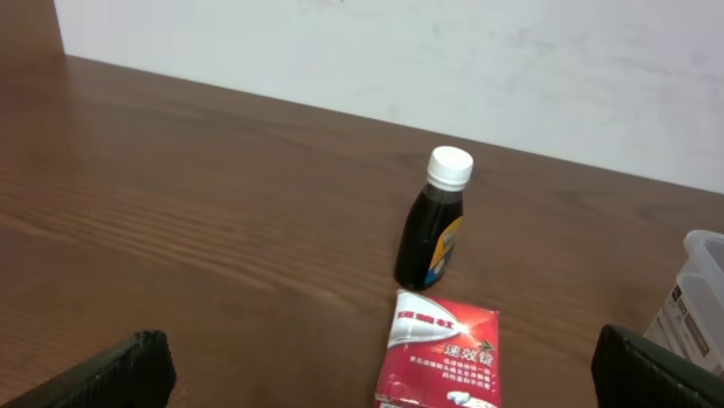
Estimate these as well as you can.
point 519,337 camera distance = 32.6 cm
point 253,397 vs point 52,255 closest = Point 253,397
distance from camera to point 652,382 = 7.5 cm
